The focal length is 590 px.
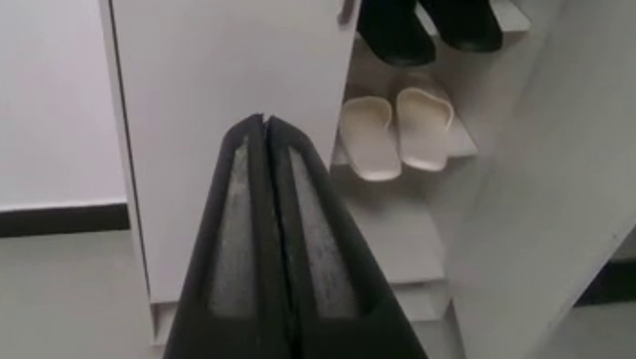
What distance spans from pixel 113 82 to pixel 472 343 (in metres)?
0.669

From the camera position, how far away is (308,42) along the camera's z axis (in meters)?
0.600

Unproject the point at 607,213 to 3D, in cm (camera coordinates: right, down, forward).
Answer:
(28.1, 3.2, 64.6)

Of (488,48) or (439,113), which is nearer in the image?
(488,48)

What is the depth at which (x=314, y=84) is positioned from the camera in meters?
0.639

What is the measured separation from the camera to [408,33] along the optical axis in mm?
678

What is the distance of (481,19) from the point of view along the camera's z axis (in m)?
0.716

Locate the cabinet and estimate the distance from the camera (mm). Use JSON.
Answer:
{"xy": [238, 28], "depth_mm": 564}

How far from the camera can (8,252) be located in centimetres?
104.0

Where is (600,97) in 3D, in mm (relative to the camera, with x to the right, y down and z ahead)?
(275, -83, 641)

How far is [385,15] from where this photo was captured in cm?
69.2

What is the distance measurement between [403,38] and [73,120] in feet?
1.813

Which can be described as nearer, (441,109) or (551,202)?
(551,202)

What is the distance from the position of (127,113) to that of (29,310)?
56.7cm

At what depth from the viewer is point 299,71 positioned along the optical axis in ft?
2.040

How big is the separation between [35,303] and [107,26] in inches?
26.02

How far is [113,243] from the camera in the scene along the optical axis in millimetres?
1091
